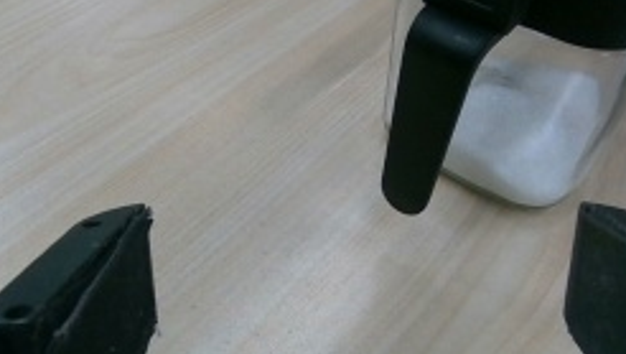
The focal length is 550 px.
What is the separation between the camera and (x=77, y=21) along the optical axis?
0.867ft

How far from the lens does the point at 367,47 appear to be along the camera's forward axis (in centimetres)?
24.9

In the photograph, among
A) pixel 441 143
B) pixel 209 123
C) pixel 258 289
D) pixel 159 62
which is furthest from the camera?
pixel 159 62

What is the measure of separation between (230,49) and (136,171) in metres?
0.078

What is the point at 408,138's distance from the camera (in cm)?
15.0

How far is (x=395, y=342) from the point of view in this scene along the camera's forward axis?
0.510 feet

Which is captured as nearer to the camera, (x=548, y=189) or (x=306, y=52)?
(x=548, y=189)

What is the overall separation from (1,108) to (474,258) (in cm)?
19.1

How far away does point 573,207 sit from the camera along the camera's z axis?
18.8cm

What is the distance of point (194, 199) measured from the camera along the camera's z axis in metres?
0.191

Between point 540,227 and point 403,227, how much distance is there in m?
0.046

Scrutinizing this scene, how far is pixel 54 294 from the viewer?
0.066m

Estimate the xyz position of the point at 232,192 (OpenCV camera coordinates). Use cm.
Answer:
(-2.8, 0.5, 19.3)

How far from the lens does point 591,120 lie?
161 millimetres

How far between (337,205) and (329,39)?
0.315ft

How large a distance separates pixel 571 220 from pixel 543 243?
0.051 feet

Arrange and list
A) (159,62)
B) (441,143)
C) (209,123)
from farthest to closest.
(159,62)
(209,123)
(441,143)

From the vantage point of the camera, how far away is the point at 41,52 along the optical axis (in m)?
0.248

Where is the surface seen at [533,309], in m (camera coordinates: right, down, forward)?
(0.065, 0.039, 0.162)

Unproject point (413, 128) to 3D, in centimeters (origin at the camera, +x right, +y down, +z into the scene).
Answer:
(2.7, -1.3, 14.7)

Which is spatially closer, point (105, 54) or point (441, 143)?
point (441, 143)

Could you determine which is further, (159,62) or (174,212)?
(159,62)

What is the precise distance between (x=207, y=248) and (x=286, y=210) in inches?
1.15
